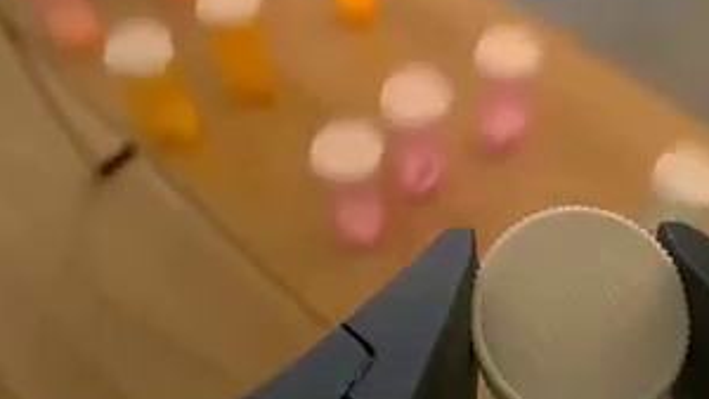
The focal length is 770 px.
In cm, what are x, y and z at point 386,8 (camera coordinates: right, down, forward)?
(1.8, -10.6, 42.3)

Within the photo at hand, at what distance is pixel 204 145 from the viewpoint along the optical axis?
0.384 meters

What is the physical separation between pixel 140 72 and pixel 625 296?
0.927ft

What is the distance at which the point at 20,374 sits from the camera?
1.621 feet

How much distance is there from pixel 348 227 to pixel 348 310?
34 millimetres

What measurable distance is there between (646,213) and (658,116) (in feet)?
0.193

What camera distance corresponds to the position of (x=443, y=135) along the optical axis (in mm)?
371

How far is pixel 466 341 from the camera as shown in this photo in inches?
3.33

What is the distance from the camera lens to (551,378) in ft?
0.282

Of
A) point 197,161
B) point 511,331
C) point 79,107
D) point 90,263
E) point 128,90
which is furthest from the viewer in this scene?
point 79,107

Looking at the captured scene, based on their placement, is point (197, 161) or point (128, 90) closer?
point (128, 90)

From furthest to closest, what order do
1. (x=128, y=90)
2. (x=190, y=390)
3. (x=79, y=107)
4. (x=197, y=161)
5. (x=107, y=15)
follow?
(x=79, y=107), (x=190, y=390), (x=107, y=15), (x=197, y=161), (x=128, y=90)

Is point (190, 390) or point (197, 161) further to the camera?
point (190, 390)

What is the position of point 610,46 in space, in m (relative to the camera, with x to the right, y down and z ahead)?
(0.585, -0.350, 1.664)

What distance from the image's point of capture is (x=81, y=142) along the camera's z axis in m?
0.583

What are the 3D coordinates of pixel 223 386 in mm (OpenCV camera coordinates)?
(-72, 106, 475)

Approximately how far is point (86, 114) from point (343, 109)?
0.283m

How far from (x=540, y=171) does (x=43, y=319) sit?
32.3cm

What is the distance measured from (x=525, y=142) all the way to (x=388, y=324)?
0.301 m

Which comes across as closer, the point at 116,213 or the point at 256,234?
the point at 256,234

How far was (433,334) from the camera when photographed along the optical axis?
7.3 cm

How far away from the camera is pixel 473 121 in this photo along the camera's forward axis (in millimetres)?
374

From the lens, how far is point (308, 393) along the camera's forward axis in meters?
0.065
